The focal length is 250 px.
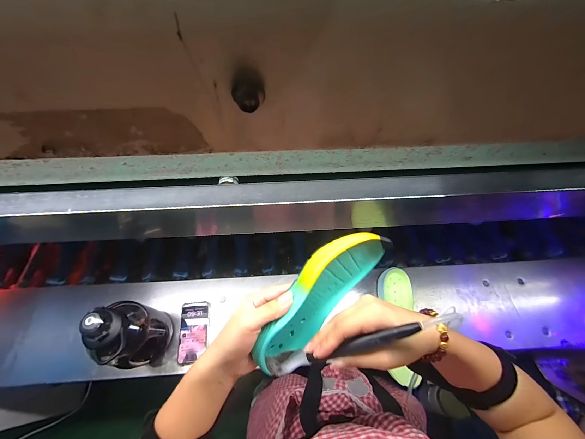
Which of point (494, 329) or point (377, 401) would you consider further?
point (494, 329)

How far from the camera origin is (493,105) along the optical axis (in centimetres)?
27.5

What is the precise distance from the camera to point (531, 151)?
43.4cm

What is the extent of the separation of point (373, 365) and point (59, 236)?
0.631 metres

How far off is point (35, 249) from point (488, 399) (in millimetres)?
1286

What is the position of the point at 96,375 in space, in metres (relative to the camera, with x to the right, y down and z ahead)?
(-0.490, 0.390, 0.623)

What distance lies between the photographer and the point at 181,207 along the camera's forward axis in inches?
14.58

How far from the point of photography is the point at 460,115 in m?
0.326

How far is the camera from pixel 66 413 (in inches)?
42.42

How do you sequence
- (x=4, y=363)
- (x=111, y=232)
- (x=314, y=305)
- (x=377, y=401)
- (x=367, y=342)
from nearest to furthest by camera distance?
(x=367, y=342), (x=314, y=305), (x=377, y=401), (x=111, y=232), (x=4, y=363)

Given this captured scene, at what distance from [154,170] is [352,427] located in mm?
461

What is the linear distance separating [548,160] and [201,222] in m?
0.864

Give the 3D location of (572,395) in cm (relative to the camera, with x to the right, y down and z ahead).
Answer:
(80.1, 50.1, 71.2)

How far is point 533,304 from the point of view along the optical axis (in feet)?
2.393

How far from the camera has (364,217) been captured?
857mm

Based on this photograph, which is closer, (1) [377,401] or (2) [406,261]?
(1) [377,401]

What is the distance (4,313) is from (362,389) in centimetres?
97.3

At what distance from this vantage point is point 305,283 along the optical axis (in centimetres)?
27.1

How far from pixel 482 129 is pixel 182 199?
16.10 inches

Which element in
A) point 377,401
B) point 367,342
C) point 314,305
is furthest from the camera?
point 377,401

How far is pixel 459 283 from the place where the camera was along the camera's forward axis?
2.523 ft

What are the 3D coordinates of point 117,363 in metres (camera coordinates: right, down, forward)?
(-0.372, 0.306, 0.530)

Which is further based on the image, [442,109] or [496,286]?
[496,286]
